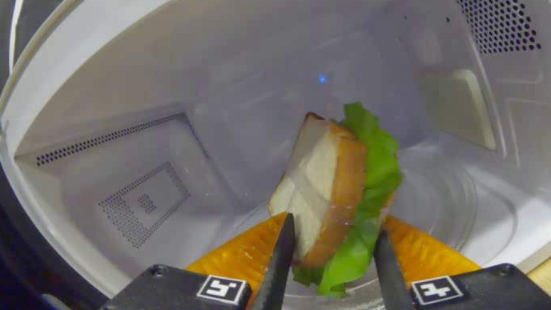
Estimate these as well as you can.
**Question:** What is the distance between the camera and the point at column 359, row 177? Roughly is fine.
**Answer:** About 0.11m

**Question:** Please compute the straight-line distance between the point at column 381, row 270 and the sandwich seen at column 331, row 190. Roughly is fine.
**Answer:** About 0.05m

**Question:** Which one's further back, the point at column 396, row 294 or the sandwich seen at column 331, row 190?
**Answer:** The sandwich seen at column 331, row 190

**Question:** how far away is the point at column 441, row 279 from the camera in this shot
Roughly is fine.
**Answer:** About 0.06m

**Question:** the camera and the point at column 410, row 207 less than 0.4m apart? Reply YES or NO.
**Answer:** YES

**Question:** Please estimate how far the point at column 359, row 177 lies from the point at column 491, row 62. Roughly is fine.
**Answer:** About 0.11m

